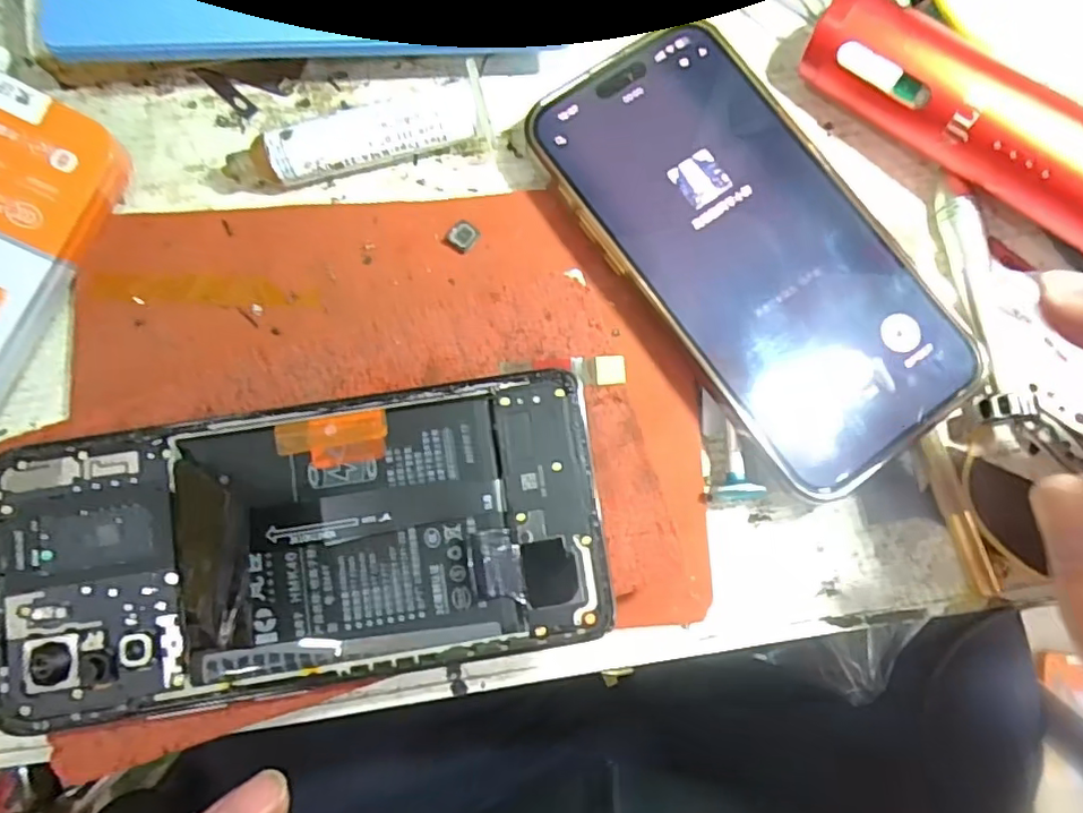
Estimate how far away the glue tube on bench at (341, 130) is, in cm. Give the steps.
Edges: (224, 162), (485, 97)
Actual span ~ 9.0 cm
Apparent span = sqrt((485 - 224)**2 + (162 - 97)**2) = 269 px
Focal length ~ 670 px
Depth = focal length * actual span / apparent span = 670 * 9.0 / 269 = 22.4 cm
